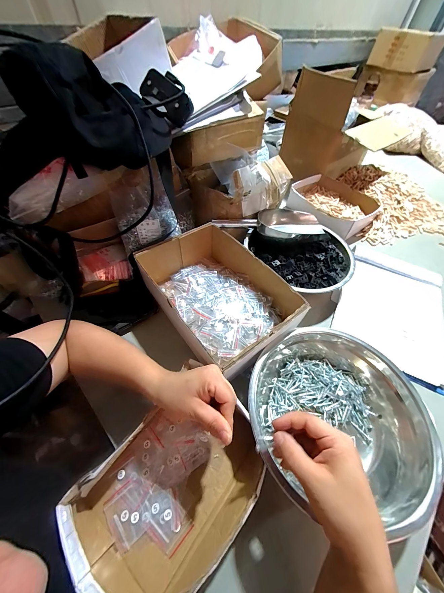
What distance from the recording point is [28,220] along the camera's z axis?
1.070ft

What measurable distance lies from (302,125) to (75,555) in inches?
40.63

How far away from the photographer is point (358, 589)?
0.17m

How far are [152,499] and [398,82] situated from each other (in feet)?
6.06

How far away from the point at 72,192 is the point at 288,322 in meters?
0.40

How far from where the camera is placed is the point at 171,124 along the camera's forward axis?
393 mm

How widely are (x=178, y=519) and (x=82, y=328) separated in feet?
0.97

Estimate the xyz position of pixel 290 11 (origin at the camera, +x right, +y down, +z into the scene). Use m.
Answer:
(0.225, -0.928, 0.702)

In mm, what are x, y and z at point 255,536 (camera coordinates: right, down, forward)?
(43, 306, 275)

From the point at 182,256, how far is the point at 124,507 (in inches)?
16.69

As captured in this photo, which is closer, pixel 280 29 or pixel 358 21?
pixel 280 29

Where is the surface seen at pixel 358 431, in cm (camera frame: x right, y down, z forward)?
(22.1, 21.9, 35.0)

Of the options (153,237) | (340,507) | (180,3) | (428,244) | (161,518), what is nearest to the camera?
(340,507)

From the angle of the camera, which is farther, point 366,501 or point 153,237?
point 153,237

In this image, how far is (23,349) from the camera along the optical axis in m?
0.27

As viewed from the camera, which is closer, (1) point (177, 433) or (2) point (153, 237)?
(1) point (177, 433)

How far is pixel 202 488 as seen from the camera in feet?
0.98

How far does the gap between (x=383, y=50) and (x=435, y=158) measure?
1.936 feet

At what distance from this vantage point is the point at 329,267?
1.550 ft

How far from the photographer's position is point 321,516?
7.37 inches

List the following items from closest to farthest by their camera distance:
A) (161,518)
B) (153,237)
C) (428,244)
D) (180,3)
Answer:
1. (161,518)
2. (153,237)
3. (180,3)
4. (428,244)

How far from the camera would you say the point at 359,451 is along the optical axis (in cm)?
33.2

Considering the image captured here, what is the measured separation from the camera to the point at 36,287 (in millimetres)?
449
